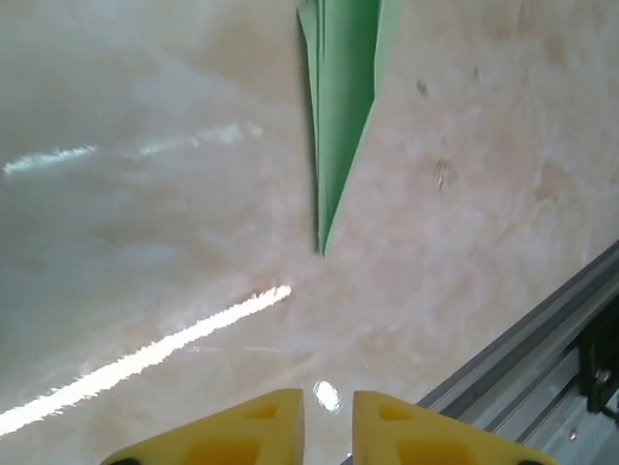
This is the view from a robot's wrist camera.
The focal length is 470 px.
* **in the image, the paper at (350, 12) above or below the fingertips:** above
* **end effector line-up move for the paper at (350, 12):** right by 0.3 inches, then up by 2.9 inches
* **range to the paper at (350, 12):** 7.0 inches
